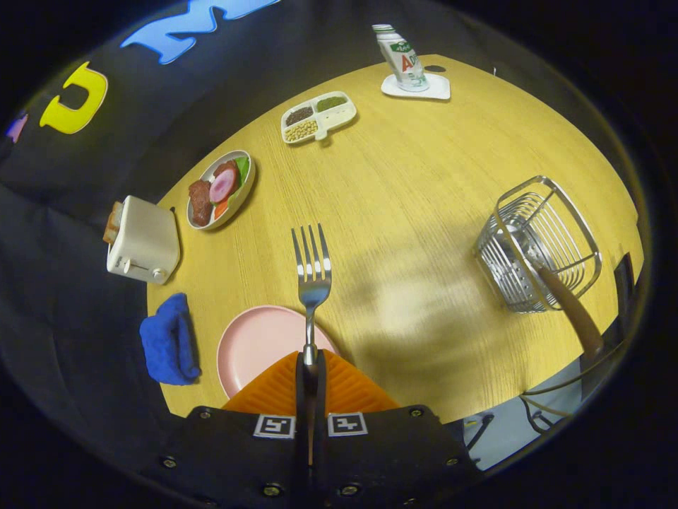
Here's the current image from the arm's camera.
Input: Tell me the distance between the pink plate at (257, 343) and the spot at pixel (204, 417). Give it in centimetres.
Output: 25.4
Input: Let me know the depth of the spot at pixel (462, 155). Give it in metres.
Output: 0.271
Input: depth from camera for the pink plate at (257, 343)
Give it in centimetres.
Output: 28.6
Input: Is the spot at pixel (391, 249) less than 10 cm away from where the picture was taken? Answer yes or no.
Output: no
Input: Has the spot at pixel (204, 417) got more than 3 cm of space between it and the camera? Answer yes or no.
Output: yes
